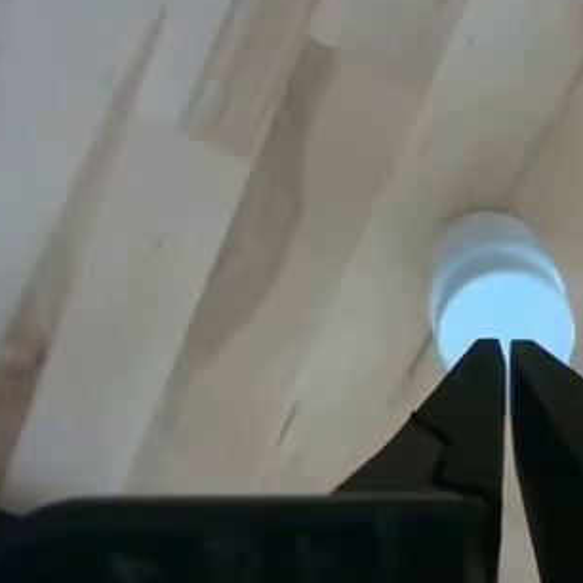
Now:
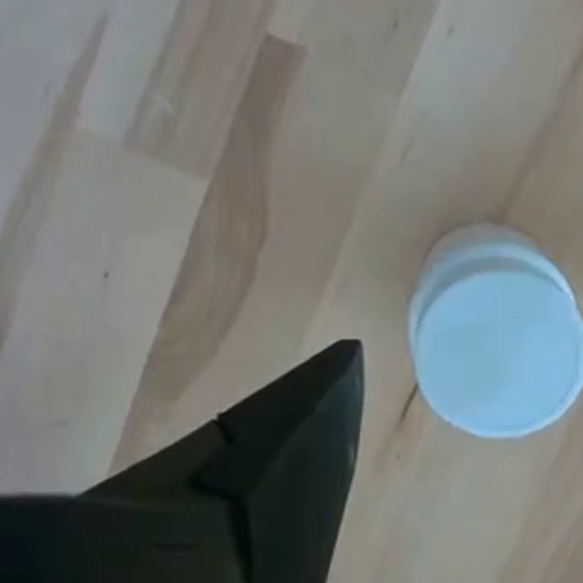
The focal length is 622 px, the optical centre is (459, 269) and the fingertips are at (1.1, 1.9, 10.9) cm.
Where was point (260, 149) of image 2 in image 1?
[298, 135]
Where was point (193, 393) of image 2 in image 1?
[230, 349]
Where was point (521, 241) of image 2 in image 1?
[522, 235]
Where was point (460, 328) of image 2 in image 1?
[475, 315]
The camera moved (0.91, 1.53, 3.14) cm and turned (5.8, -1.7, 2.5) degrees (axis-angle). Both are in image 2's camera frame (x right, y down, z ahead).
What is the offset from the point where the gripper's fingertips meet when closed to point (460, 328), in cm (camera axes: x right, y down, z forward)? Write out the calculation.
In image 1: (475, 315)
Lens distortion: small
With the camera's turn undone = (475, 315) rotated by (-5.8, 1.7, -2.5) degrees = (497, 378)
Shift in y = 378 − 328 = 50 px
Pixels from centre = 378 − 269 = 109 px
Depth = (focal length × move down − pixels from centre × move ahead) ÷ shift = (622 × 1.53 − 109 × 3.14) ÷ 50 = (951.66 − 342.26) ÷ 50 = 609.4 ÷ 50 = 12.2 cm
Right of the camera = (x − centre x) × depth ÷ focal length = (460 − 459) × 12.2 ÷ 622 = 0.0 cm
Down from the camera = (y − centre y) × depth ÷ focal length = (328 − 269) × 12.2 ÷ 622 = 1.2 cm
Offset = (right, down, depth) − fingertips = (0.0, 1.2, 12.2) − (1.1, 1.9, 10.9) = (-1.1, -0.7, 1.3) cm
Between the fingers? maybe
